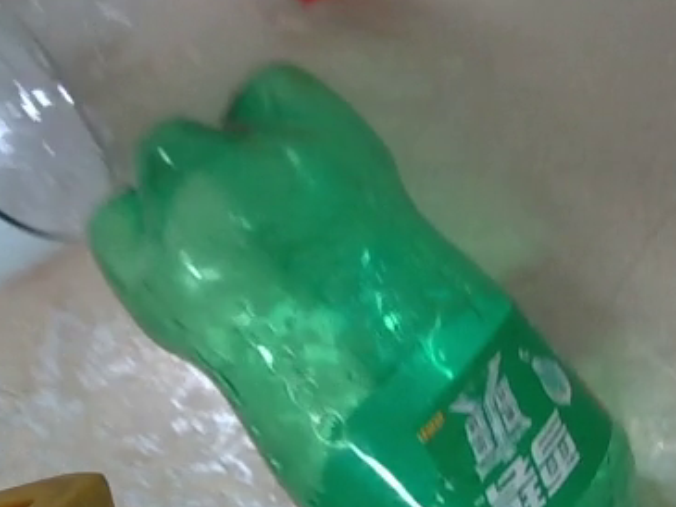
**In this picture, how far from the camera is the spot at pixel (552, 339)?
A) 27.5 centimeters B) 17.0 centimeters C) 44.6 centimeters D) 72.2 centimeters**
B) 17.0 centimeters

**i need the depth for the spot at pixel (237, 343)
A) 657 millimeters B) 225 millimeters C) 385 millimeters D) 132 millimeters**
D) 132 millimeters

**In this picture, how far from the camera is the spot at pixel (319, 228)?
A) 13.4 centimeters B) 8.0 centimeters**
A) 13.4 centimeters

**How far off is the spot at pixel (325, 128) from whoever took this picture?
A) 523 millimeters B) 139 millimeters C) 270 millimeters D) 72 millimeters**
B) 139 millimeters

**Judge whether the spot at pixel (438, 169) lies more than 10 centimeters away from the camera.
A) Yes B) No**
A) Yes

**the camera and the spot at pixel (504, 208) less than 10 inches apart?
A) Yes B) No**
A) Yes

